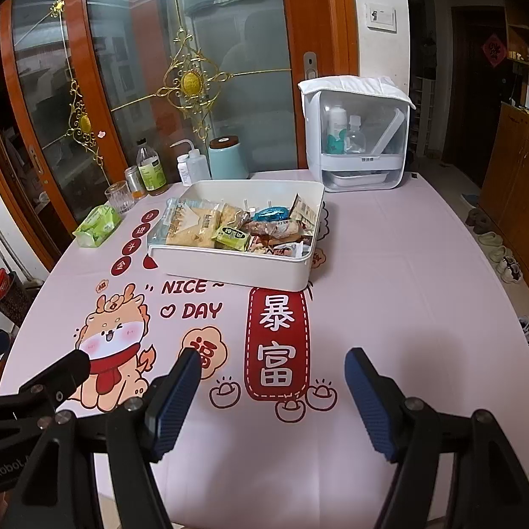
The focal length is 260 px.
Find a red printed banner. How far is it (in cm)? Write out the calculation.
Position in the image: (277, 328)
Opposite edges: (246, 343), (309, 346)
Size in the image = √((309 − 246)² + (346 − 343)²) = 63 px
Actual size ≈ 9.3 cm
Distance from the camera = focal length × actual size ÷ size in the image = 260 × 9.3 ÷ 63 = 38.4 cm
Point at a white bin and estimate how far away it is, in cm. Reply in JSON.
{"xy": [382, 107], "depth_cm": 47.5}
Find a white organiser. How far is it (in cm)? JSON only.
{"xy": [218, 265], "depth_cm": 42.0}
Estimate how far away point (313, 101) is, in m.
0.470
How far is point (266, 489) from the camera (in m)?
0.236
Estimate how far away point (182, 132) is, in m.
0.689
